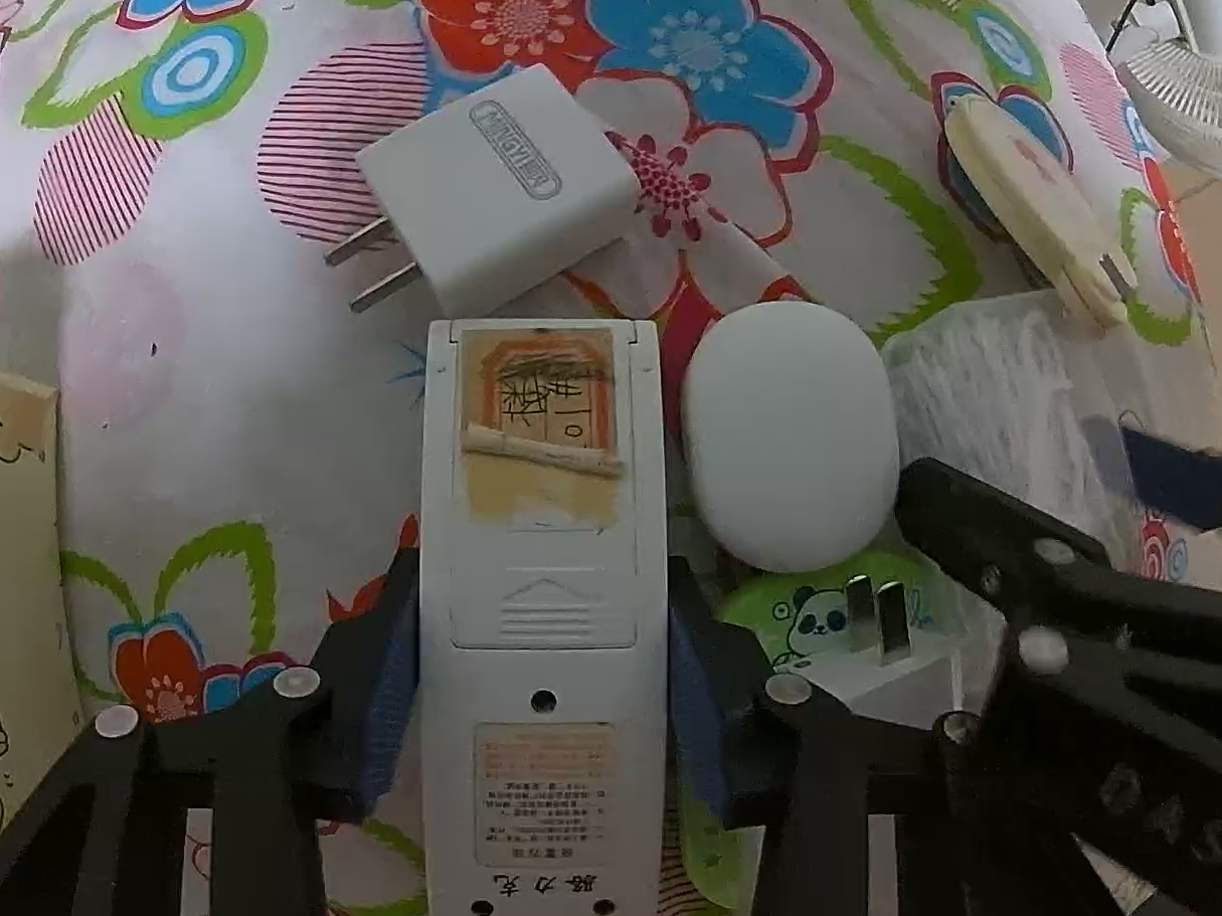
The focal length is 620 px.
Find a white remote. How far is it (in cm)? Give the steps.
Pixel: (546, 510)
Endpoints: (420, 625), (666, 625)
Size in pixels = 666 − 420 = 246 px
Actual size ≈ 4.3 cm
Depth = focal length × actual size / size in pixels = 620 × 4.3 / 246 = 10.8 cm
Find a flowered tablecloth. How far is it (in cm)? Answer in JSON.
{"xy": [228, 269], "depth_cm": 13.5}
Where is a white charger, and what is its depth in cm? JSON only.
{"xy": [499, 190], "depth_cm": 11.3}
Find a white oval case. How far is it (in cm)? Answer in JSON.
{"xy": [792, 429], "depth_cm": 11.5}
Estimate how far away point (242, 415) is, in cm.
13.0
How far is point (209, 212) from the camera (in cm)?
13.7
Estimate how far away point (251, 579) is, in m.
0.125
